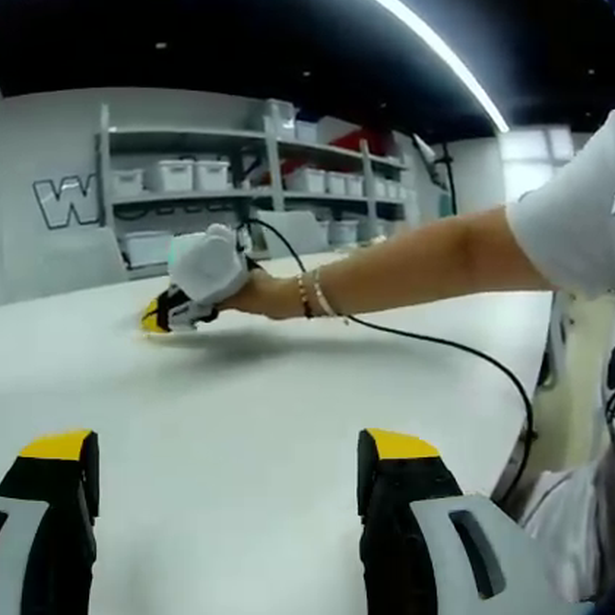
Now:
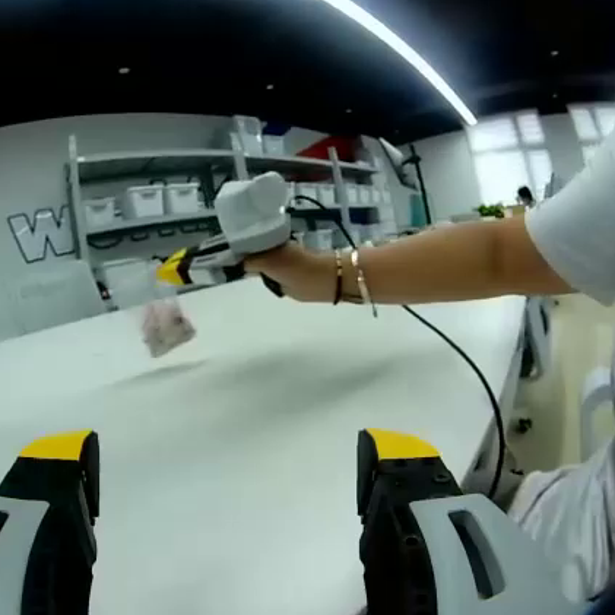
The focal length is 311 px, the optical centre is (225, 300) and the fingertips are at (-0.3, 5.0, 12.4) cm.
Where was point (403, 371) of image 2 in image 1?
[420, 362]
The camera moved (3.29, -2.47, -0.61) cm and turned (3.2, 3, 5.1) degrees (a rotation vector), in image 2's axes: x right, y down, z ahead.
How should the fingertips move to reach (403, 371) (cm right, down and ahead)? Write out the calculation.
In image 1: (420, 362)
Lens distortion: too large to triangulate
Depth by eye ≈ 28.0 cm
Right of the camera ≈ 18.7 cm
Down from the camera ≈ 7.5 cm
From the fingertips = (right, down, depth) − fingertips = (18.7, 7.5, 28.0) − (-0.3, 5.0, 12.4) = (19.0, 2.5, 15.6) cm
Between the fingers? no
